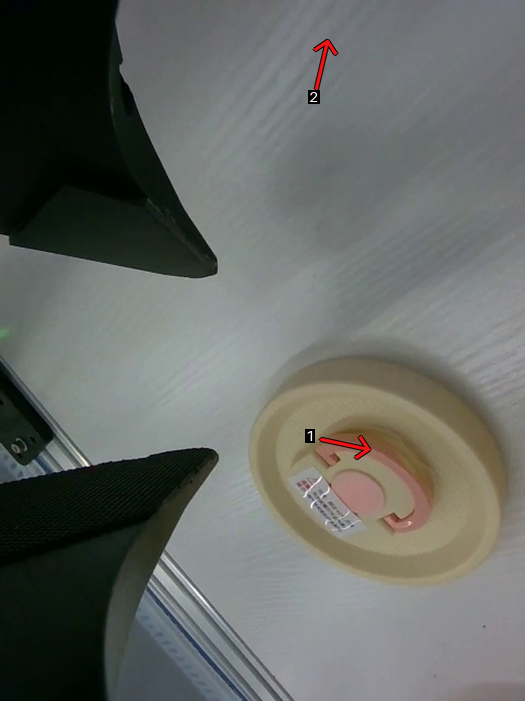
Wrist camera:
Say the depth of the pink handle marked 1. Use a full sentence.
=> The pink handle marked 1 lies at roughly 6.9 in from the camera.
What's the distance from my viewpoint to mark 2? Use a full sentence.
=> Looking through the camera, mark 2 is about 5.4 in away.
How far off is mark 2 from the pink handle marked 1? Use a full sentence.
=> The pink handle marked 1 and mark 2 sit about 5.8 in from each other.
